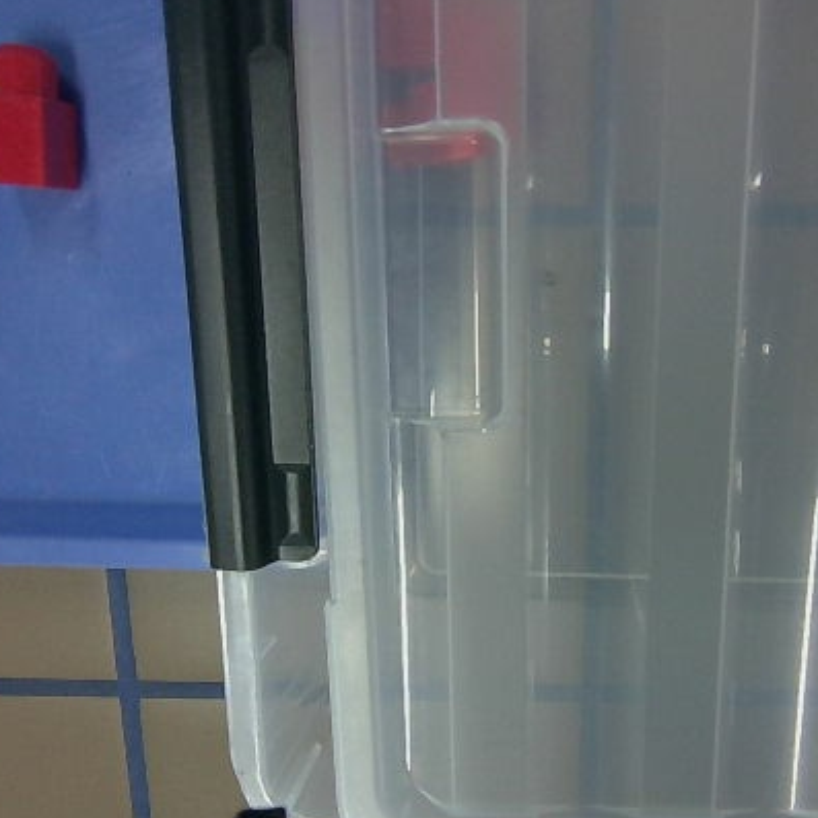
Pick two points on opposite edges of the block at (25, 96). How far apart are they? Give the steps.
Real span: about 5.8 cm
Endpoints: (25, 46), (25, 186)
Apparent span = 186 - 46 = 140 px
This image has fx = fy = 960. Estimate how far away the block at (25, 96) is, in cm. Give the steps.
Depth = focal length * real span / apparent span = 960 * 5.8 / 140 = 39.8 cm
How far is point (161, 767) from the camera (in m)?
0.51
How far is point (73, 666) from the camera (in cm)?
49.5
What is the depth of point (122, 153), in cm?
42.7
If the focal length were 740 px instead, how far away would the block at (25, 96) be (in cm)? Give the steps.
Depth = focal length * real span / apparent span = 740 * 5.8 / 140 = 30.7 cm
